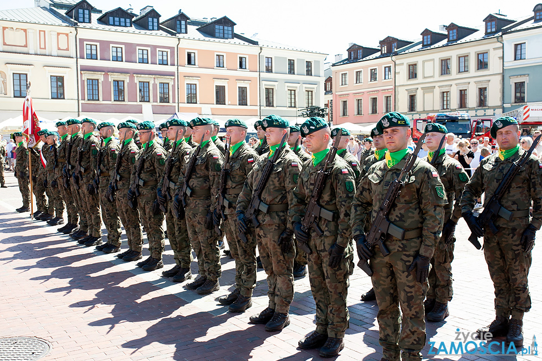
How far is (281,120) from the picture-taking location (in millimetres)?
5744

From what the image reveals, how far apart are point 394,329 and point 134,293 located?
13.2 ft

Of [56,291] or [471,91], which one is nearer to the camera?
[56,291]

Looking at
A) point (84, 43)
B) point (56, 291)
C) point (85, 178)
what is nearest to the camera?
point (56, 291)

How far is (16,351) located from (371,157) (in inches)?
222

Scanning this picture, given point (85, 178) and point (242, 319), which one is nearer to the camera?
point (242, 319)

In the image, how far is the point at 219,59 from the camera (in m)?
42.9

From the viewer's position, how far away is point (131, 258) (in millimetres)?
8819

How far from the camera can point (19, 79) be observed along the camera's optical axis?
35827 millimetres

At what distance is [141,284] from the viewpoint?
736cm

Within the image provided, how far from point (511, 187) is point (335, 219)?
73.1 inches

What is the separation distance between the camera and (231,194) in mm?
6418

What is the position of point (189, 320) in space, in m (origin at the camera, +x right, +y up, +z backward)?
(-0.96, -1.65, -5.83)

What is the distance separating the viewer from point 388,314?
14.0ft

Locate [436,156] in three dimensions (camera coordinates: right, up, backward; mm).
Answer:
(1881, 278, -5651)

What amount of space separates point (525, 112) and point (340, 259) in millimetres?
28159

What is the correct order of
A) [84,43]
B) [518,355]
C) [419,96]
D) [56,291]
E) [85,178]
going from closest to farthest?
[518,355] < [56,291] < [85,178] < [84,43] < [419,96]

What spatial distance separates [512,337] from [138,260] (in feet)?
20.4

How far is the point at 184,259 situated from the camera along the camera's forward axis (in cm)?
763

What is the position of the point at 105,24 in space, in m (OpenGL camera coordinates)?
(-13.00, 12.28, -39.12)

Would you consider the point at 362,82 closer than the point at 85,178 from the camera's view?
No

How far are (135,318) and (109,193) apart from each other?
3862 mm

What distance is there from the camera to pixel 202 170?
692cm
